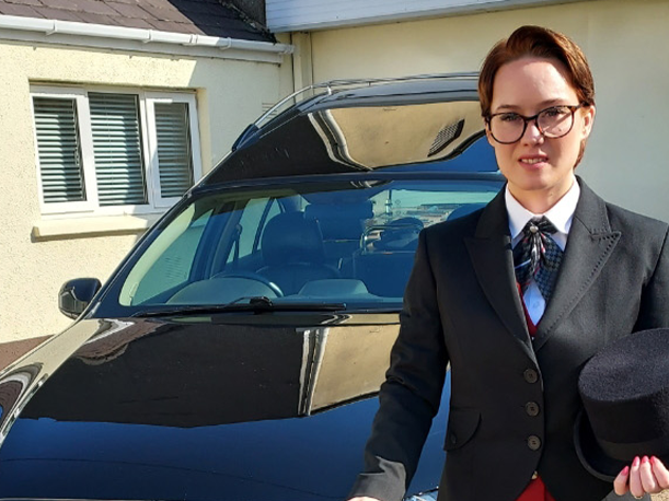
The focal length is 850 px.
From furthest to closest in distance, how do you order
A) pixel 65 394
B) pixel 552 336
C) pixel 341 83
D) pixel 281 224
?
pixel 341 83 > pixel 281 224 > pixel 65 394 > pixel 552 336

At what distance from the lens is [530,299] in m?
1.57

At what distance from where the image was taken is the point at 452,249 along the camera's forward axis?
5.42 ft

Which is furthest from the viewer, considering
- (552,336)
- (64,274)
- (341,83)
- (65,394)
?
(64,274)

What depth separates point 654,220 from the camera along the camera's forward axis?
158 centimetres

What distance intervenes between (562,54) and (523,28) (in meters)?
0.09

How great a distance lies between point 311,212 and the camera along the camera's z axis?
3666mm

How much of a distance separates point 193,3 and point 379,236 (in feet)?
20.8

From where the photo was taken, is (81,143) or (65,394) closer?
(65,394)

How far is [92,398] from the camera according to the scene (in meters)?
2.62

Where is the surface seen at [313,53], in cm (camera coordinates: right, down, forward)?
(-24, -224, 963)

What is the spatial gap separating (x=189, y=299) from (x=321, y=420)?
51.0 inches

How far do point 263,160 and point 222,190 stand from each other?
23cm

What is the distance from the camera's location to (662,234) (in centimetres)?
156

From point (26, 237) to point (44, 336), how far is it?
90 cm

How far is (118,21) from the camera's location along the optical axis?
7.86 m

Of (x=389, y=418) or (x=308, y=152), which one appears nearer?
(x=389, y=418)

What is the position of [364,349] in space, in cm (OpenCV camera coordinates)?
(10, 33, 279)

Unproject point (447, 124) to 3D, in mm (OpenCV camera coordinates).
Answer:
(506, -567, 3795)

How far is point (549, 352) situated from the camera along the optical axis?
151 centimetres

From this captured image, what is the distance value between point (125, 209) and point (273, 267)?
4895 millimetres

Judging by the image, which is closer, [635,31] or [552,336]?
[552,336]

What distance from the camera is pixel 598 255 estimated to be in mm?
1542
